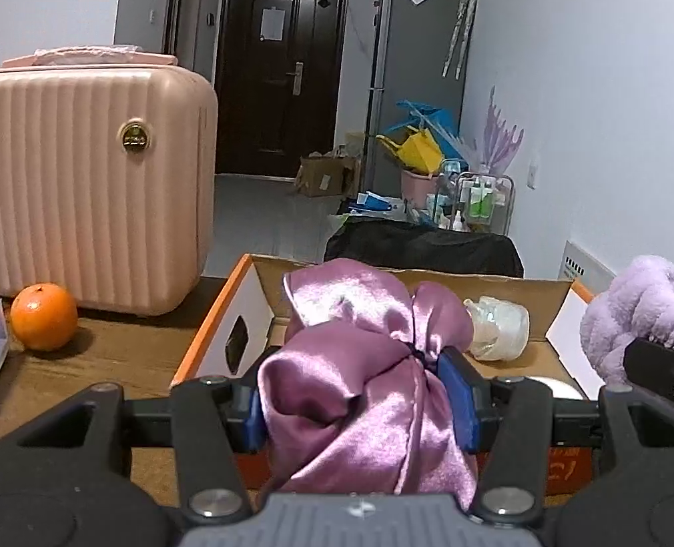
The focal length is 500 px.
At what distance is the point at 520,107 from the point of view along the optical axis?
1.936 m

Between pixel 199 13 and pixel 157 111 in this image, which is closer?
pixel 157 111

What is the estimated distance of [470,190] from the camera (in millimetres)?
1897

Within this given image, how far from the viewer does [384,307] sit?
0.152 m

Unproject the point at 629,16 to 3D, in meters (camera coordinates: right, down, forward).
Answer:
(0.817, -0.710, 1.085)

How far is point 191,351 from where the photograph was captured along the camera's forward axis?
298 mm

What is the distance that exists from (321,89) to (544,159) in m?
3.256

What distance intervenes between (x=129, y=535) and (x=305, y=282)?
4.72 inches

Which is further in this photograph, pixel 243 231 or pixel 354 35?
pixel 354 35

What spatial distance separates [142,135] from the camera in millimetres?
392

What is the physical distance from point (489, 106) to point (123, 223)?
2.321m

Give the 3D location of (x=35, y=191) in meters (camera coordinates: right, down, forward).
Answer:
(-0.286, -0.071, 0.404)

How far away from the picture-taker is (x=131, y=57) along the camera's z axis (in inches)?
17.54

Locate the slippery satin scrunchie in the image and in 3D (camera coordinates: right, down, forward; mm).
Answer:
(367, 389), at (7, 29, 121)

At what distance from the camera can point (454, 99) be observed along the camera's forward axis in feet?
9.442

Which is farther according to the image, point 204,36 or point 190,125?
point 204,36

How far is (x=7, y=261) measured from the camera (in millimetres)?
429

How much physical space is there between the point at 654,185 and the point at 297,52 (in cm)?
401.2
